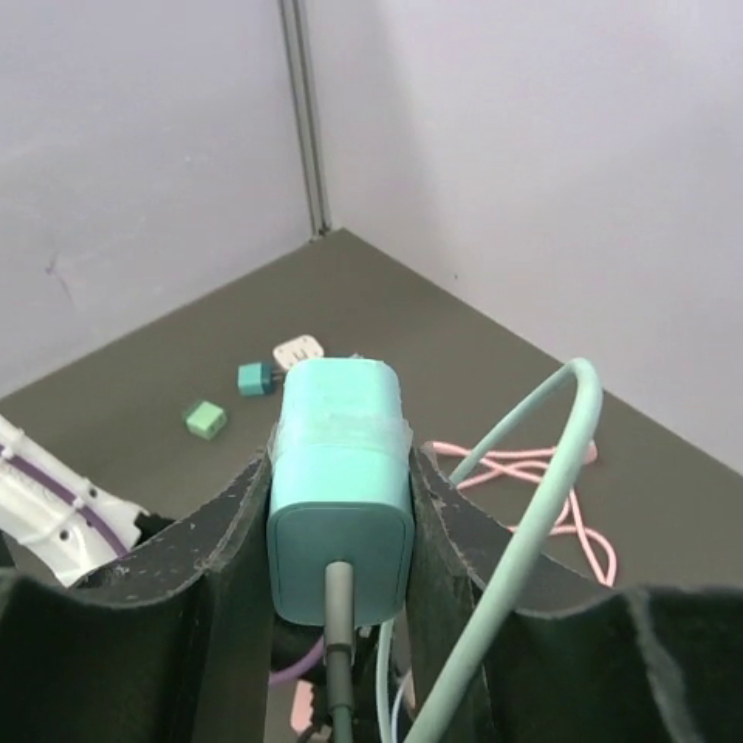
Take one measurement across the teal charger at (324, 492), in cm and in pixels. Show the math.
Real size: about 2.6 cm
Endpoints: (271, 492), (409, 492)
Size in pixels = 409 - 271 = 138 px
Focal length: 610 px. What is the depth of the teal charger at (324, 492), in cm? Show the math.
Depth = focal length * real size / size in pixels = 610 * 2.6 / 138 = 11.5 cm
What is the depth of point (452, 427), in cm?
77.9
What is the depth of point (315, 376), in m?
0.133
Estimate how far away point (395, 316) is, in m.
0.941
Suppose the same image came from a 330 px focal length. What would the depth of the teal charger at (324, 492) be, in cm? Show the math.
Depth = focal length * real size / size in pixels = 330 * 2.6 / 138 = 6.2 cm
